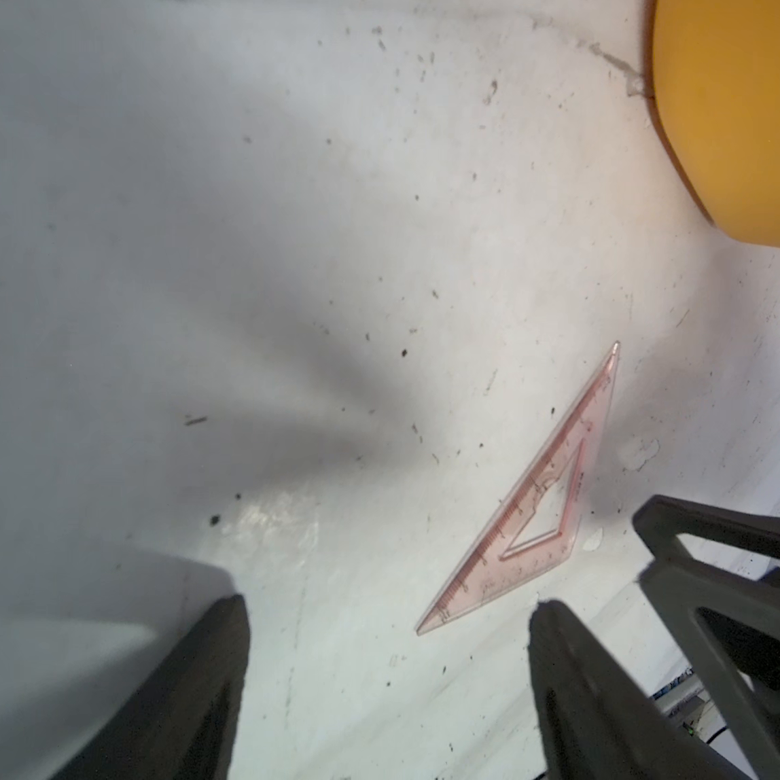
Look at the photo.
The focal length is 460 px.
what's the forward distance to the triangle ruler from the fingertips along the approach axis

5.3 cm.

How far is the triangle ruler displaced sideways from the gripper fingers?

3.8 cm to the right.

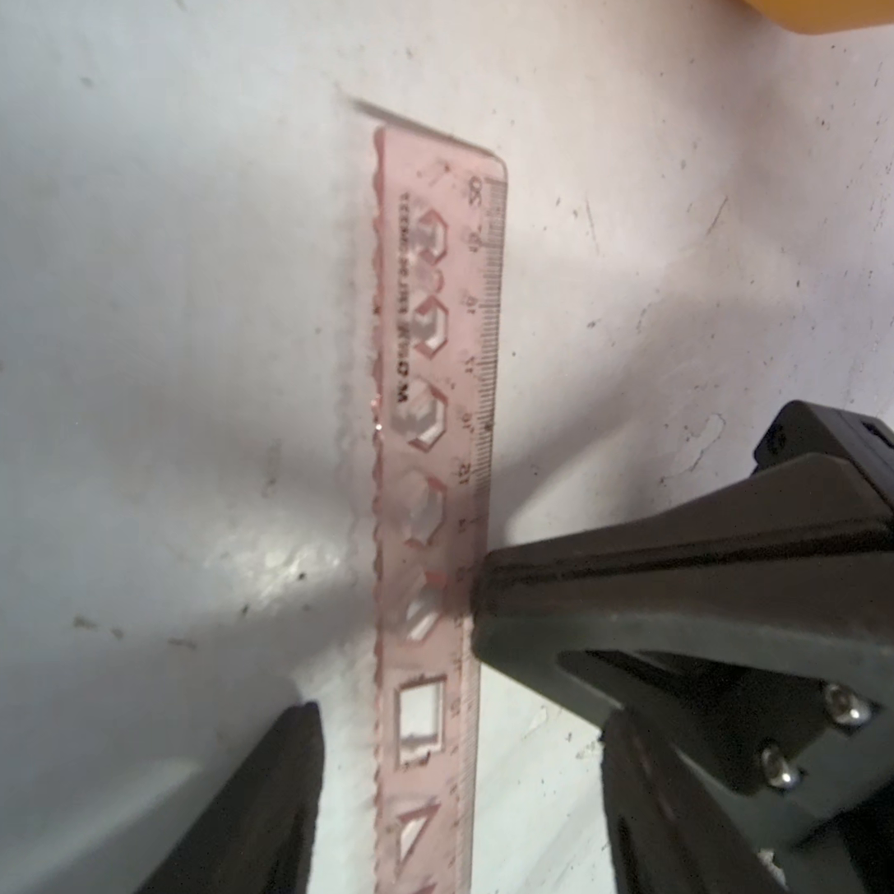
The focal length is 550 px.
what's the forward distance to the pink stencil ruler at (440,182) from the fingertips along the approach axis

3.7 cm.

How far is the pink stencil ruler displaced sideways from the gripper fingers?

0.5 cm to the left.

